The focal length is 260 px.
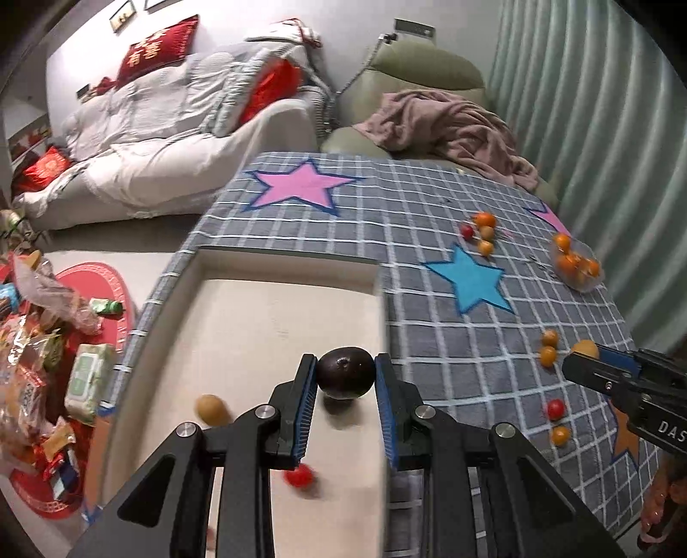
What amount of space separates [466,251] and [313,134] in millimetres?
716

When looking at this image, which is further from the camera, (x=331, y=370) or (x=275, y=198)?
(x=275, y=198)

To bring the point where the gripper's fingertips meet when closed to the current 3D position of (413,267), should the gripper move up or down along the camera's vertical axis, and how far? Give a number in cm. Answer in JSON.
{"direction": "up", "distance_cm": 6.7}

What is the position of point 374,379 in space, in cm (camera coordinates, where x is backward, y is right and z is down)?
(-11.4, 1.3, 3.9)

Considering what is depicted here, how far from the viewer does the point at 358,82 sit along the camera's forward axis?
3.503 feet

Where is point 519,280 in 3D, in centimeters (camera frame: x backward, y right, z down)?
(-32.4, 24.9, -1.9)

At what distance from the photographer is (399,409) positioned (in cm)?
8.0

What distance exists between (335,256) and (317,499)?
0.730 ft

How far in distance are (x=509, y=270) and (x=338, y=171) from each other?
36.7 centimetres

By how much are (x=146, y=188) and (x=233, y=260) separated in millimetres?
1089

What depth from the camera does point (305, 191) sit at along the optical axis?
0.428m

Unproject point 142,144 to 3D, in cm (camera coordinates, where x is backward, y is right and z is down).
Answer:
(-98.9, -115.9, -85.0)

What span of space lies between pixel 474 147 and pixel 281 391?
1.047 metres

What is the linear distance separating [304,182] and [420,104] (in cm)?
67.9

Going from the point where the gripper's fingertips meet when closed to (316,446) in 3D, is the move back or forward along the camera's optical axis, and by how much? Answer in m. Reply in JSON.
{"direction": "forward", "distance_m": 0.045}

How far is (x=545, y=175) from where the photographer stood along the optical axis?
34.93 inches

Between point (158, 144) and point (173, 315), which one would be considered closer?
point (173, 315)

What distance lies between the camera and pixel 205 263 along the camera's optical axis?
0.887 feet

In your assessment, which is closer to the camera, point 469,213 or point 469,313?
point 469,313

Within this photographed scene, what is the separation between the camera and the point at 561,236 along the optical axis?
0.338 metres

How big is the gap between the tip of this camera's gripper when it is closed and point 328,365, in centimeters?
2.1

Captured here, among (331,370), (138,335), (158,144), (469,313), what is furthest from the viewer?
(158,144)

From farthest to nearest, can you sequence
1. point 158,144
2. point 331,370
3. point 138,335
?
1. point 158,144
2. point 138,335
3. point 331,370

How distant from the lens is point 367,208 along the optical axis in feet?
1.320

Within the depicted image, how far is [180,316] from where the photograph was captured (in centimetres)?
23.2

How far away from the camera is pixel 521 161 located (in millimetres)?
797

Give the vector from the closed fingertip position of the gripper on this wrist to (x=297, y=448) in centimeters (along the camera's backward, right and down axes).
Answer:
(6.2, -1.4, 1.1)
